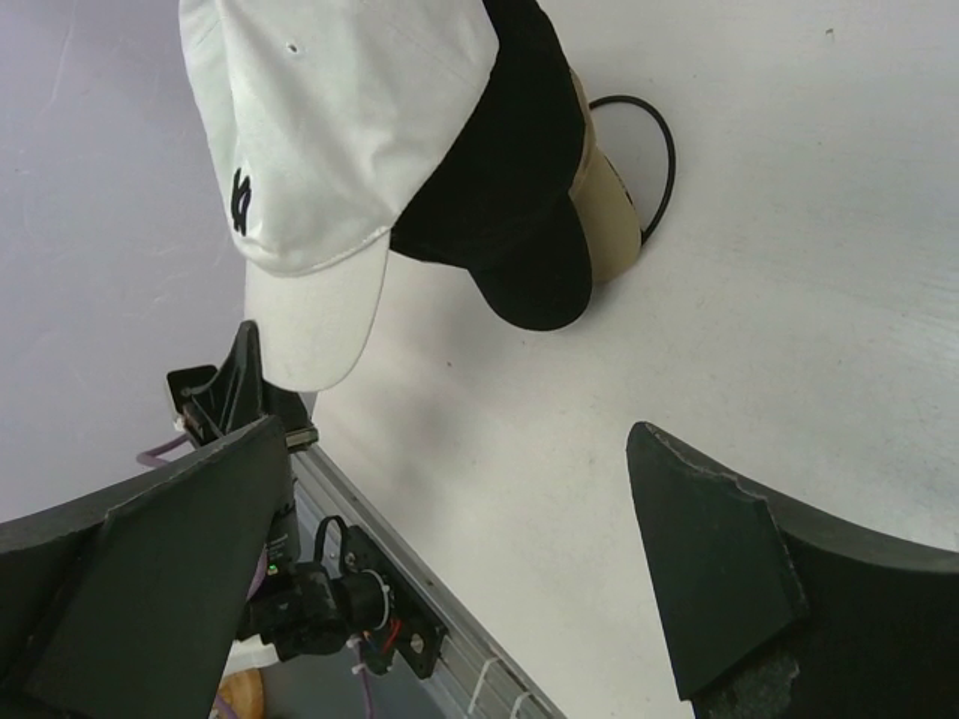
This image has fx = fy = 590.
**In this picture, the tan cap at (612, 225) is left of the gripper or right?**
Right

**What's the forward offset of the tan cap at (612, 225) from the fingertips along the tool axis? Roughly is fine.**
10 inches

